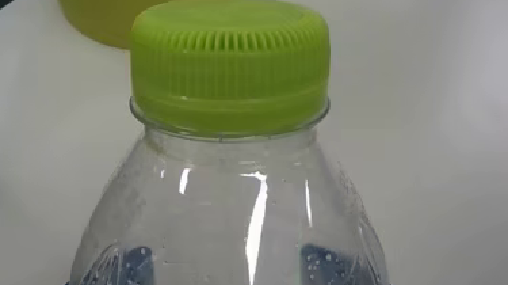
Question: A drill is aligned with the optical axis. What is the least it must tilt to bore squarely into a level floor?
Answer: 43 degrees

